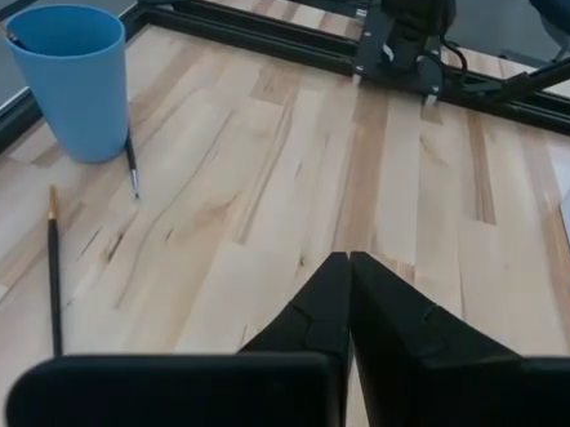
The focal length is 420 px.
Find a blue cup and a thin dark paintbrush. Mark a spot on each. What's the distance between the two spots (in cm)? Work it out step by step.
Blue cup: pixel (75, 98), depth ≈ 33.3 cm
Thin dark paintbrush: pixel (52, 190), depth ≈ 37.1 cm
Offset across the image ≈ 8.4 cm
Depth offset = 37.1 − 33.3 = 3.8 cm
Straight-line distance = √(offset across the image² + depth offset²) = √(8.4² + 3.8²) = 9.2 cm
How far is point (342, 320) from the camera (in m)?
0.068
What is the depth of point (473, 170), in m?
0.497
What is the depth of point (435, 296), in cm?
37.0
